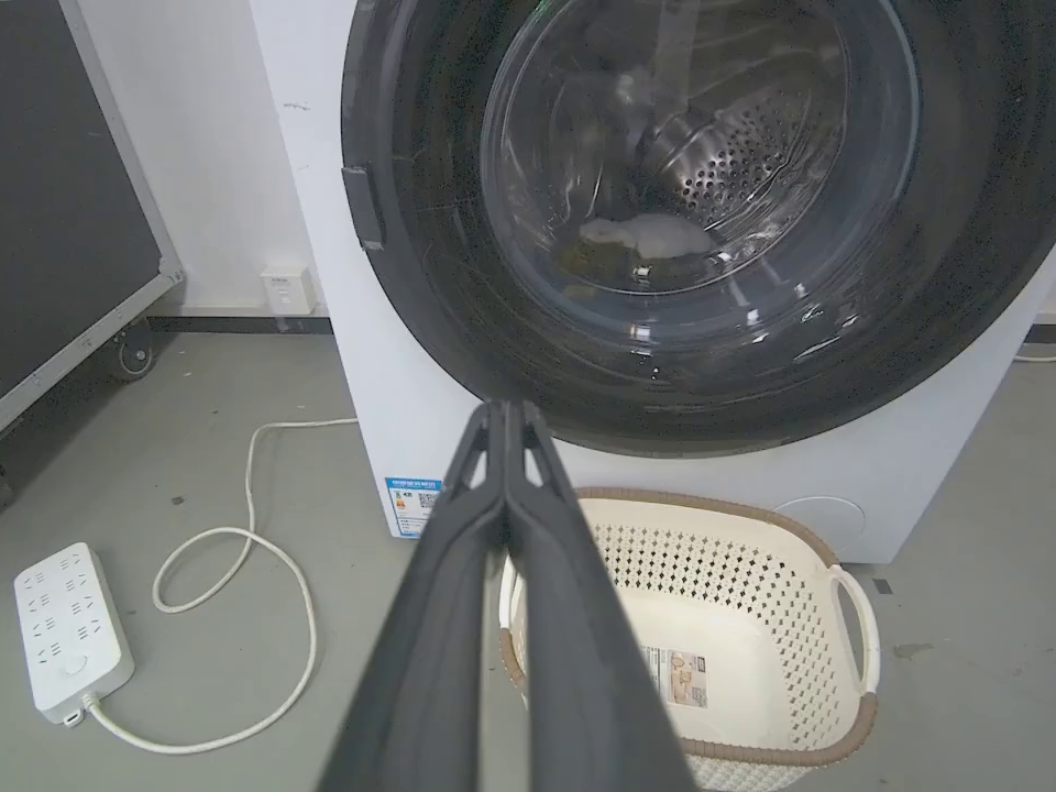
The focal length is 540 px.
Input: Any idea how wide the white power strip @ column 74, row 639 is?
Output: Around 11.0 cm, I'd say.
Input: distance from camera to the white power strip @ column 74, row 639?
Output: It's 61.7 cm away.
